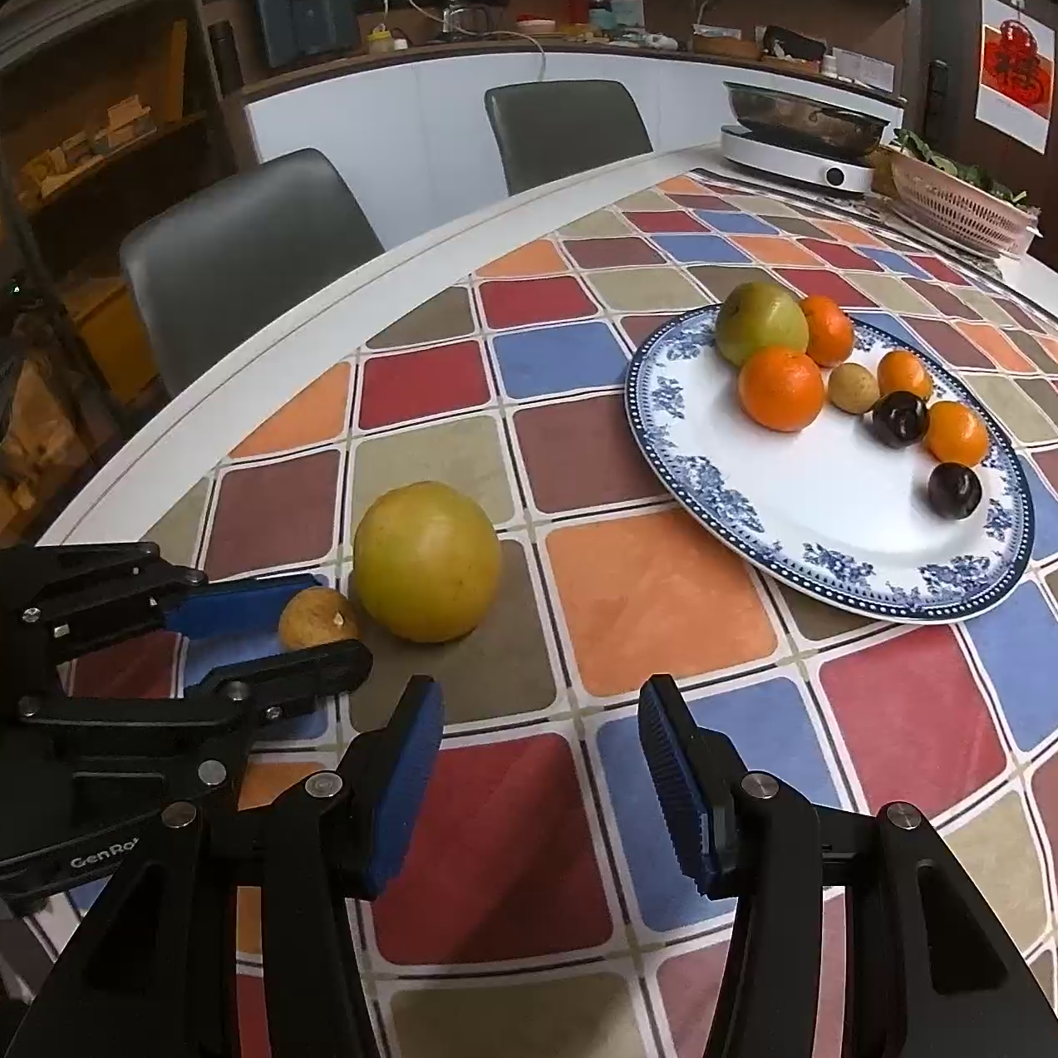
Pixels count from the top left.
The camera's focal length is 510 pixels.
> Would the centre of the photo get closer to the small tan fruit near (317, 617) if the small tan fruit near (317, 617) were nudged slightly leftward?
No.
> From which side should air be blown at the small tan fruit near (317, 617) to move it toward the photo's middle, left or right?
Left.
